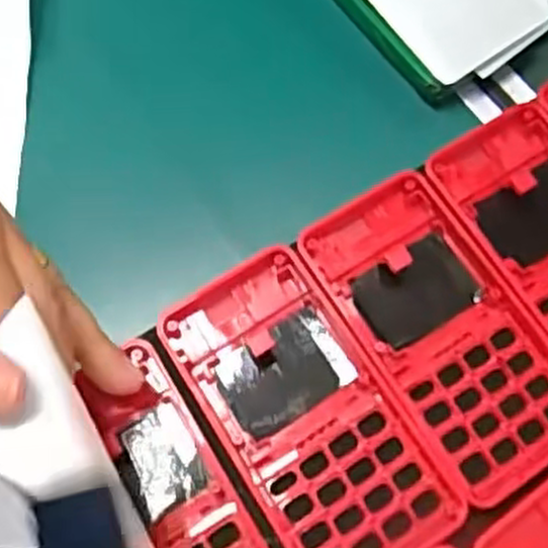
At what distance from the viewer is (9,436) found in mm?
231

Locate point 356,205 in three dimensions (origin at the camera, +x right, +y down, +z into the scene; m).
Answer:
(0.034, -0.029, 0.325)

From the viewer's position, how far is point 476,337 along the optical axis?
0.314 metres

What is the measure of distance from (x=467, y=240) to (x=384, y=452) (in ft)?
0.294

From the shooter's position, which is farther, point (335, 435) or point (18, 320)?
point (335, 435)

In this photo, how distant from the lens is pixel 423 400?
1.005ft

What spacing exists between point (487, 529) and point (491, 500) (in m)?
0.010

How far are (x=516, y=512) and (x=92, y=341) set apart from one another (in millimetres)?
160

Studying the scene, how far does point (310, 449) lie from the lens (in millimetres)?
301

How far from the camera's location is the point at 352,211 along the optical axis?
32.6 cm

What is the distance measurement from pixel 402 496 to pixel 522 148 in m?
0.158

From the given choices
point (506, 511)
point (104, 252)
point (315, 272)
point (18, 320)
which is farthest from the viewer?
point (104, 252)

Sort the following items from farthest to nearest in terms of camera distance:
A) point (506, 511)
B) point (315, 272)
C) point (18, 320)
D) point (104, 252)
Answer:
point (104, 252) → point (315, 272) → point (506, 511) → point (18, 320)

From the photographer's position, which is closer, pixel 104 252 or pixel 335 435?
pixel 335 435

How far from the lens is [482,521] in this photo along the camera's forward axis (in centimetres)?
28.3

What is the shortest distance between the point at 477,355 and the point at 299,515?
0.091m

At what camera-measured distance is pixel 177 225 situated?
59.9cm

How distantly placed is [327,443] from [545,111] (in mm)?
168

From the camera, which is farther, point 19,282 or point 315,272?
point 315,272

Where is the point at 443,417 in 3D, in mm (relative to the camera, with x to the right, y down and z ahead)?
(65, 54, 306)

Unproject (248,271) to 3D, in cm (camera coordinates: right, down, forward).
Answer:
(-1.0, -0.1, 31.6)

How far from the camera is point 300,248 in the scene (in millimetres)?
315

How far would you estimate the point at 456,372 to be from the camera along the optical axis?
311 millimetres
